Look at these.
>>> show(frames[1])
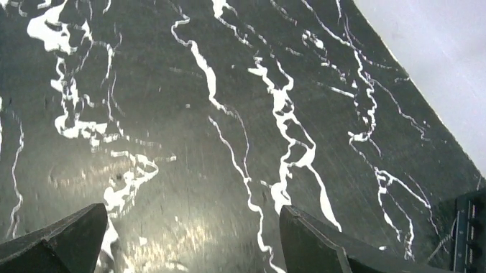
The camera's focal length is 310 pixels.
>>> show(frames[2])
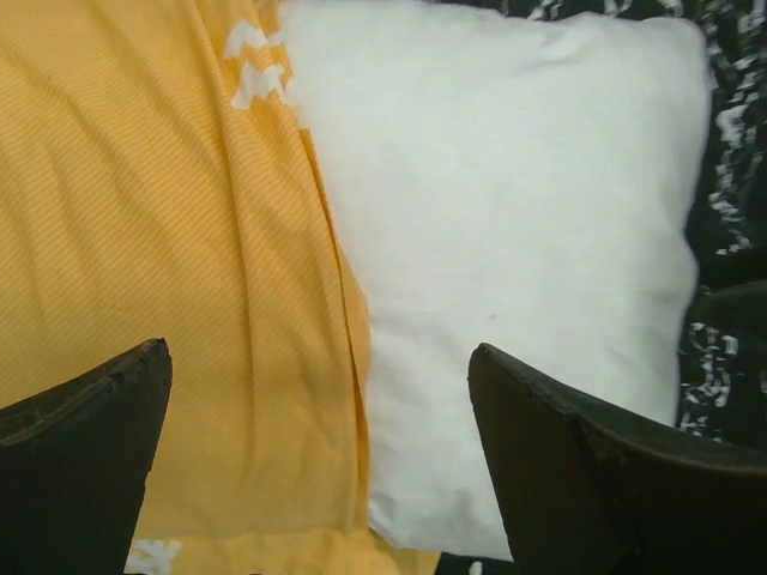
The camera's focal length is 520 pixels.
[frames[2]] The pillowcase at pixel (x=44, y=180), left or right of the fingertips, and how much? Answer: Left: 11.1 centimetres
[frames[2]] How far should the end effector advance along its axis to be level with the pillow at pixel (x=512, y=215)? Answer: About 9.1 centimetres
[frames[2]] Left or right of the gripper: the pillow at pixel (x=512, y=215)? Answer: Right
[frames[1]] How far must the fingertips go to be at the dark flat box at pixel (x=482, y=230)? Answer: About 16.8 centimetres
